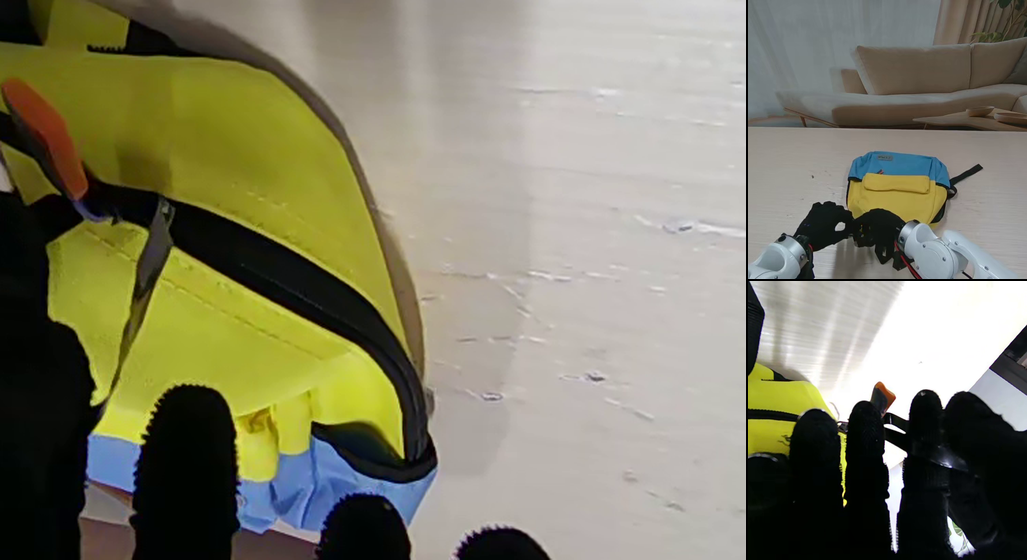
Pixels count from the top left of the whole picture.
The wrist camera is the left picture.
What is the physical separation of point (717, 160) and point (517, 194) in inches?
1.90

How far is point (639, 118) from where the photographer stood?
209 mm

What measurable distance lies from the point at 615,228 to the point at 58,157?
0.159m

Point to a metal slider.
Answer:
(150,255)

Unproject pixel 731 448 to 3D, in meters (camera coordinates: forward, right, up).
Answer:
(0.323, 0.132, -0.066)

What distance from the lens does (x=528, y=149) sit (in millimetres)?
224

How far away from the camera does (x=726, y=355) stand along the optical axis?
0.277 metres

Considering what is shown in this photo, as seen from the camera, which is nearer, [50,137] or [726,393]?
[50,137]

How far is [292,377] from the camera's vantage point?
0.780 ft

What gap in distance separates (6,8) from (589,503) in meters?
0.346

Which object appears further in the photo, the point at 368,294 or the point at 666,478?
the point at 666,478

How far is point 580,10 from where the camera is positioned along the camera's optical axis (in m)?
0.189

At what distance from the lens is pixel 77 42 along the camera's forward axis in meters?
0.204

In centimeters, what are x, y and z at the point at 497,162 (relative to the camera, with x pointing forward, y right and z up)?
(23.0, 3.2, 3.2)

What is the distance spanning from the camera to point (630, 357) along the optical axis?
0.957ft

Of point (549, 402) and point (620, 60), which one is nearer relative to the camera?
point (620, 60)

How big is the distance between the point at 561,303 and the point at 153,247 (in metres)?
0.148

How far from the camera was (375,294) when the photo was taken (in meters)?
0.238
